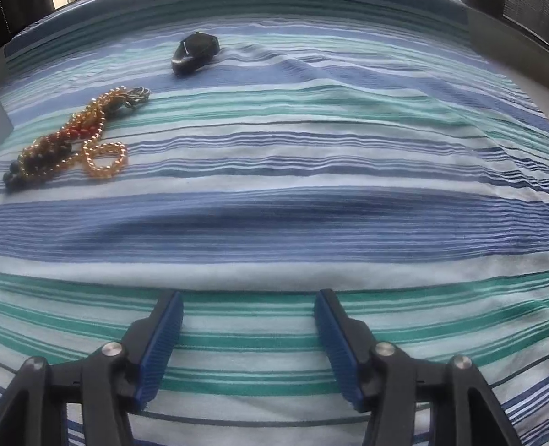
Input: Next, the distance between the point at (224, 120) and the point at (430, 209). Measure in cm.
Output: The real-world distance between the point at (224, 120) and the point at (430, 209) is approximately 16.8 centimetres.
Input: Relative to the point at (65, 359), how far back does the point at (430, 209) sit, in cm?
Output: Compared with the point at (65, 359), the point at (430, 209) is farther from the lens by 6.1 centimetres.
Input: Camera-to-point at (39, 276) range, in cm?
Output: The depth of the point at (39, 276) is 12.6 centimetres.
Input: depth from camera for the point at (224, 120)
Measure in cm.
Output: Along the camera's viewing axis, the point at (224, 120) is 21.6 centimetres out.
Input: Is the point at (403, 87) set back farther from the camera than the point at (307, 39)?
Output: No.
